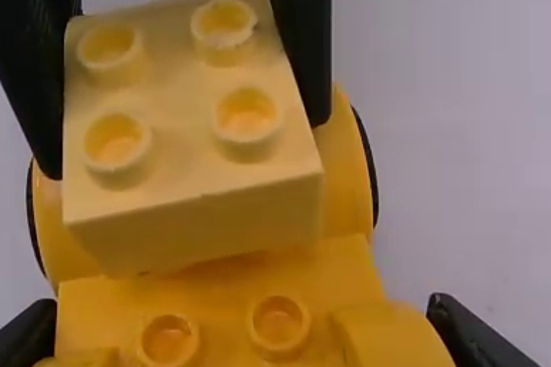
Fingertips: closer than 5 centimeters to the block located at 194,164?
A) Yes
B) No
A)
